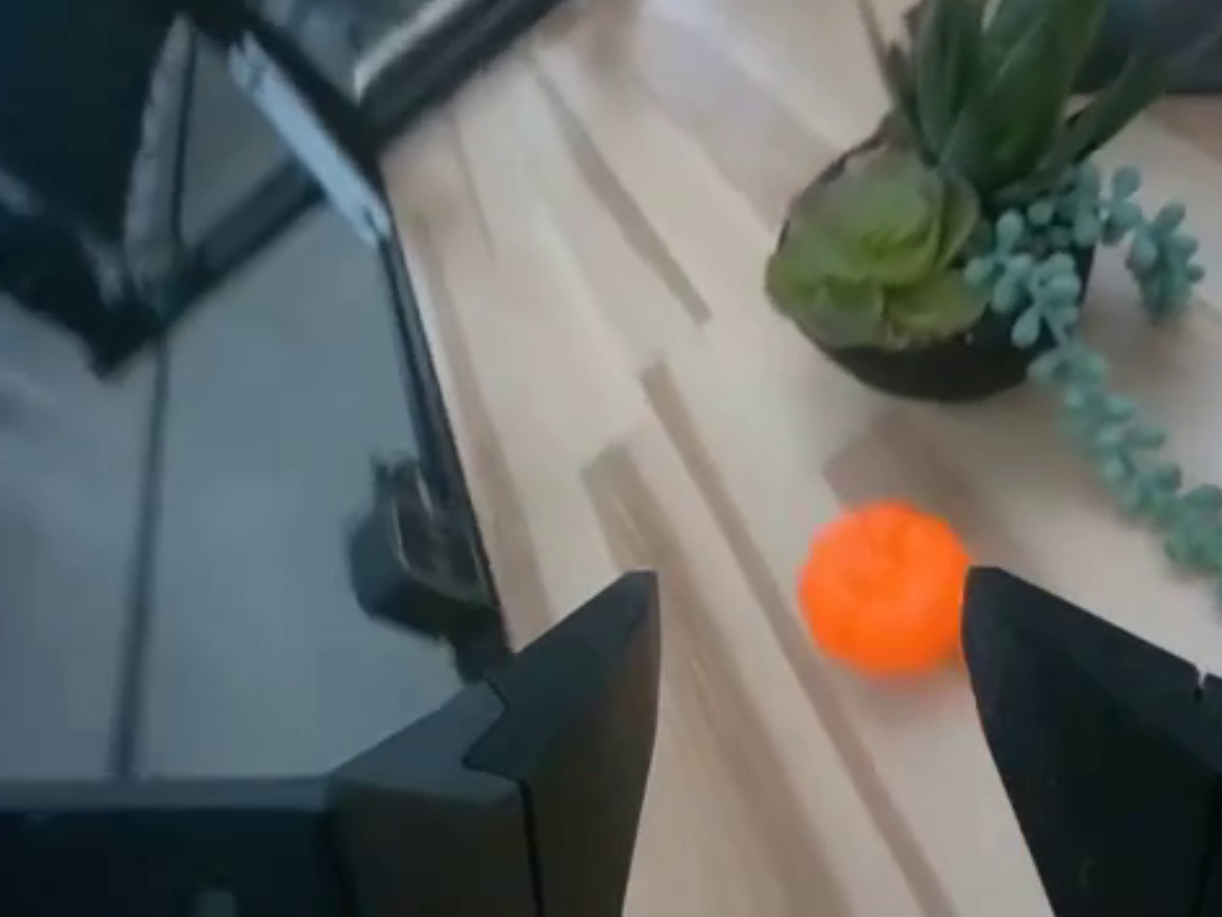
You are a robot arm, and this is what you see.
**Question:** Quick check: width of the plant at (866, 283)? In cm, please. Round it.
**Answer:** 5

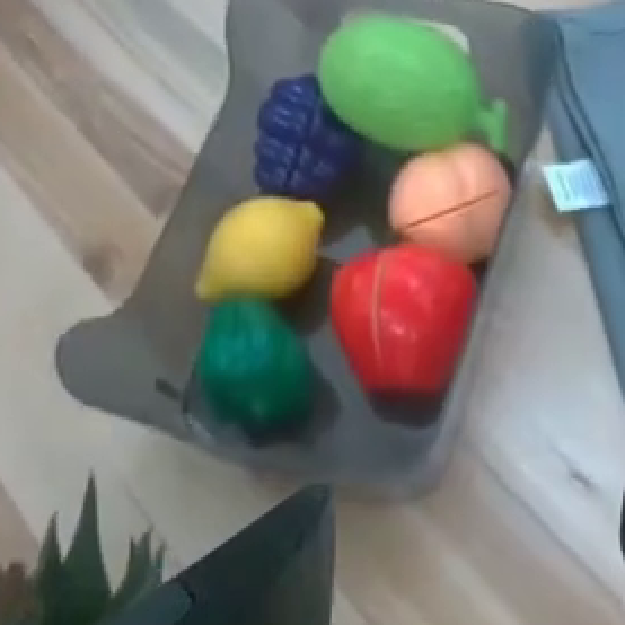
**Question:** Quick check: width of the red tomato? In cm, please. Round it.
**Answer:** 5

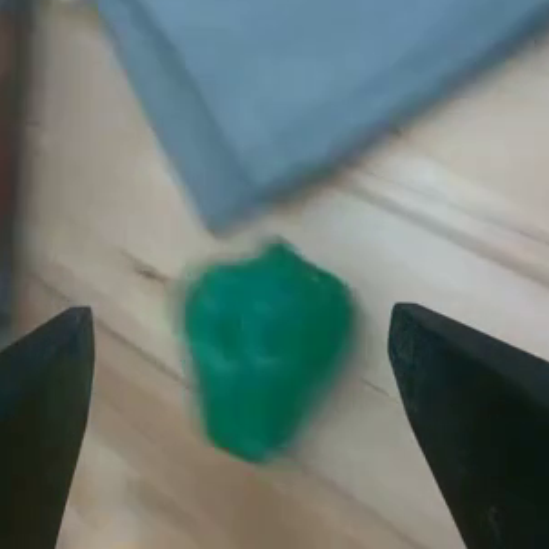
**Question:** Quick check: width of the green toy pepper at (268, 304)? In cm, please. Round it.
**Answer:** 4

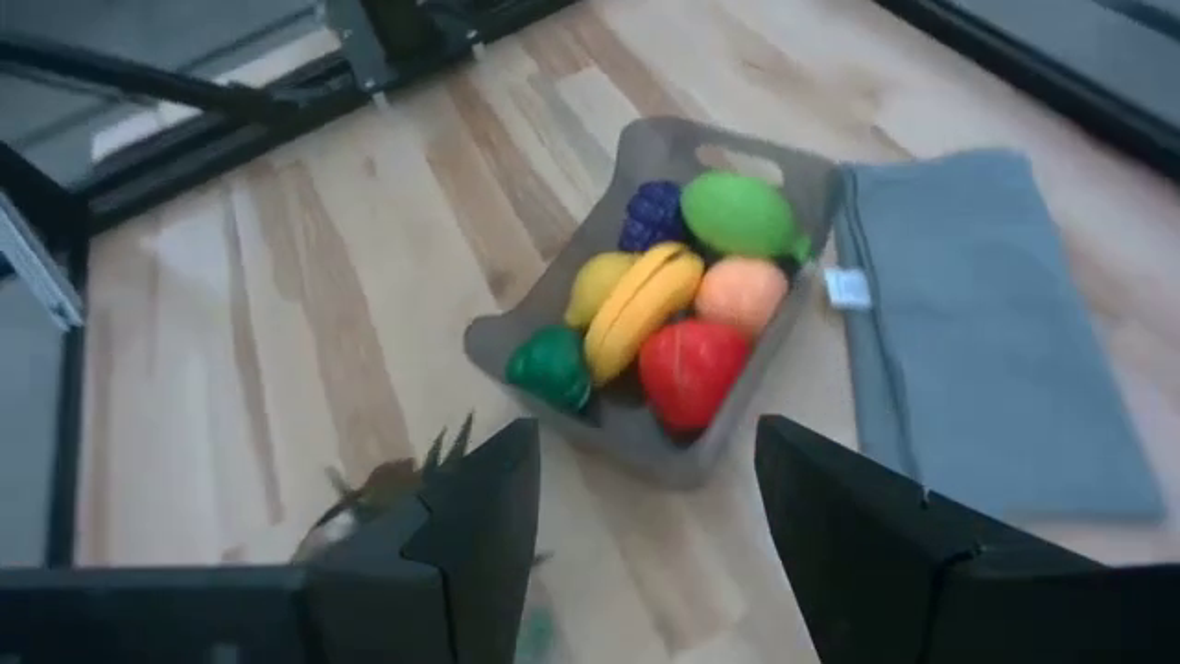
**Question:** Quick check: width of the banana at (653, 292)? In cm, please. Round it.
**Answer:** 3

